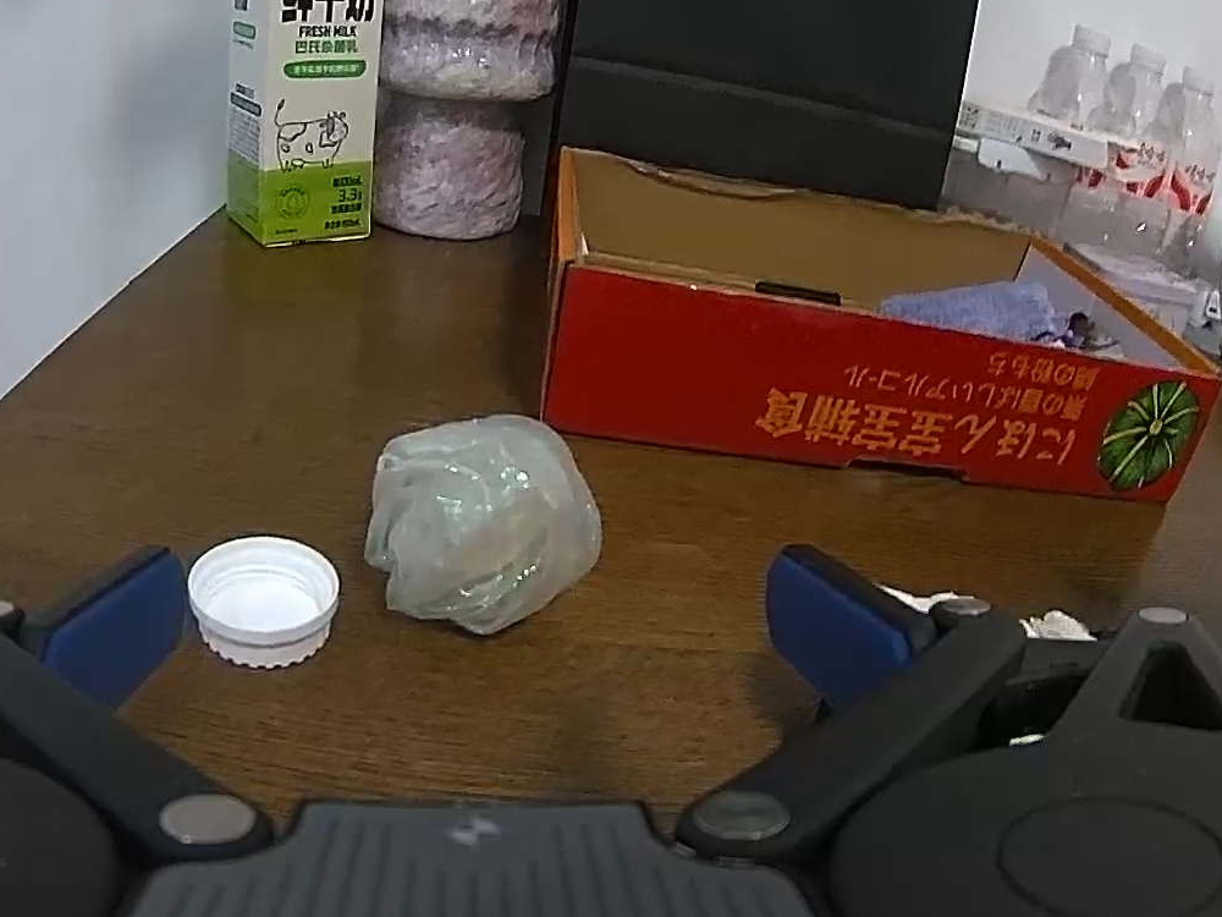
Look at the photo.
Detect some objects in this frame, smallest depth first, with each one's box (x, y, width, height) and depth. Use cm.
- crumpled plastic bag: [365, 414, 236, 221]; 22.4 cm
- white plastic cap: [188, 537, 152, 131]; 22.7 cm
- red cardboard box: [543, 149, 679, 352]; 33.1 cm
- clear plastic bottle: [1028, 26, 83, 101]; 57.6 cm

